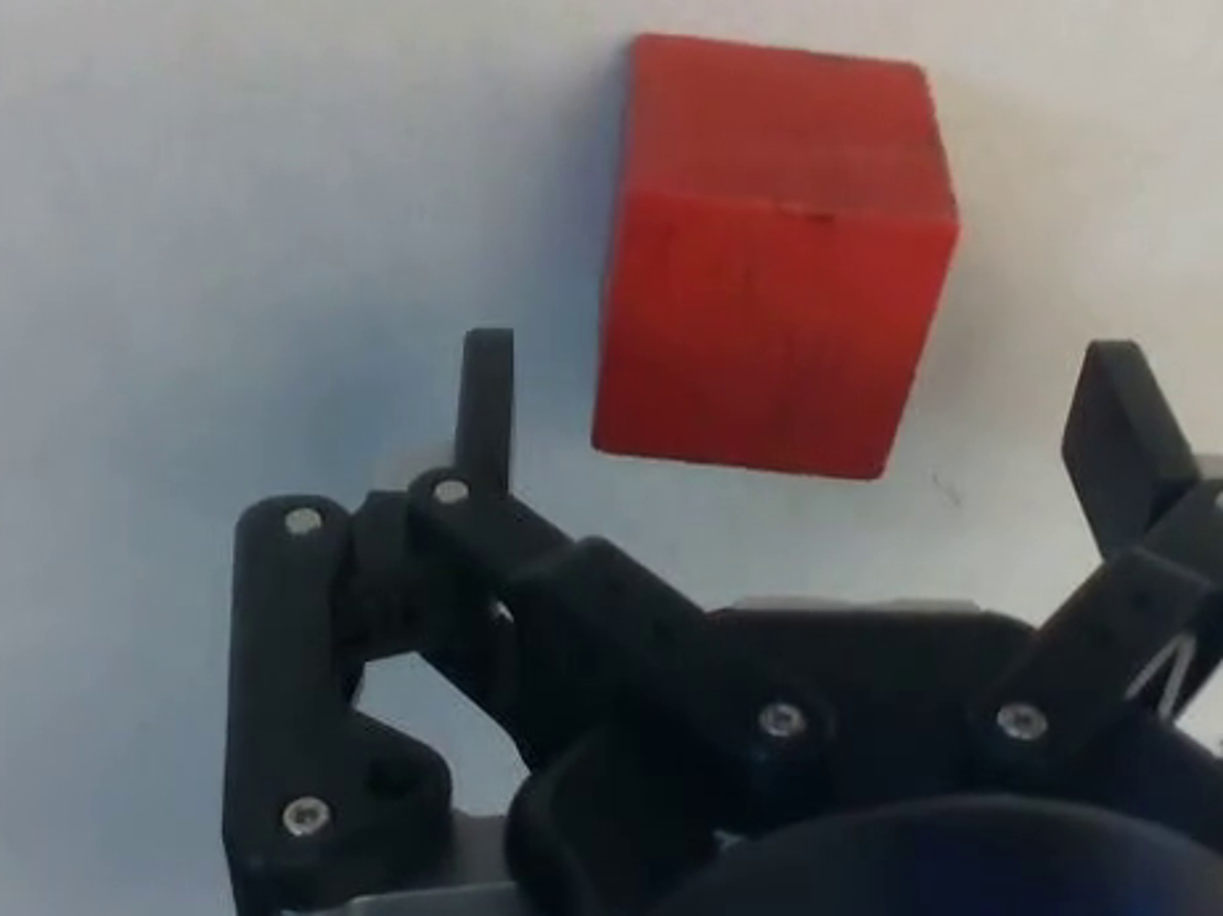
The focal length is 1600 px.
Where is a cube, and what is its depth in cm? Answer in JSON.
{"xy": [776, 247], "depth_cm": 23.5}
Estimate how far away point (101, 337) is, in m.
0.311
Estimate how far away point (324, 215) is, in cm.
29.2
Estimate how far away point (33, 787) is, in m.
0.409
